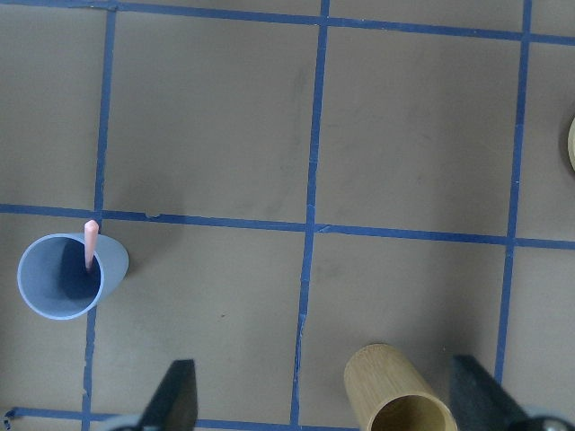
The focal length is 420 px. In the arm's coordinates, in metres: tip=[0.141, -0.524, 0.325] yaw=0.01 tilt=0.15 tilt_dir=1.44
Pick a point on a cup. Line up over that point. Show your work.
Cup: at (63, 278)
Going straight down, the gripper lands at: (295, 275)
Gap right in the image ~ -0.246 m
Gap up in the image ~ 0.006 m
Image right, in the arm's axes = (cos(yaw), sin(yaw)) = (cos(0.01), sin(0.01)) = (1.000, 0.010)
Image up, in the arm's axes = (-sin(yaw), cos(yaw)) = (-0.010, 1.000)
Move = gap right * image right + gap up * image up = -0.246 * (1.000, 0.010) + 0.006 * (-0.010, 1.000) = (-0.246, 0.004) m
Goal = tip + move = (0.141, -0.524) + (-0.246, 0.004) = (-0.105, -0.520) m
Distance to move = sqrt((-0.246)**2 + 0.004**2) = 0.246 m
Lined up already (within 0.02 m)? 0.246 >= 0.02, so no
